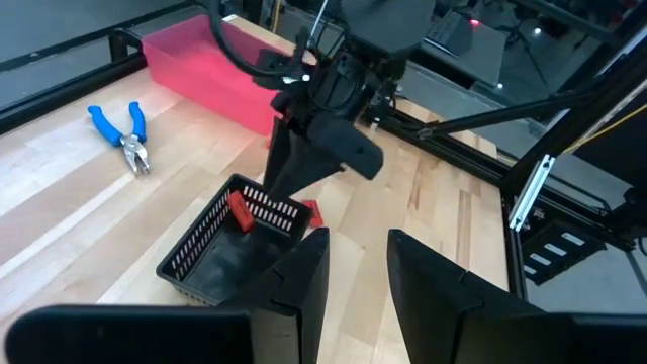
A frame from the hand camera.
[request] Compared with the right side of the image, does the left side show more or less of the black basket near (x=218, y=256)? Answer in JSON.
[reply] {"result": "more"}
[request] If the gripper is at the image centre, which way, left or right, must it move in the image to get away from the pliers near (x=131, y=142)? Answer in JSON.
[reply] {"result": "right"}
[request] Would a rightward sideways sweep of the gripper, in the camera's view, be the direction that could clip the pliers near (x=131, y=142)? Answer in JSON.
[reply] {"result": "no"}
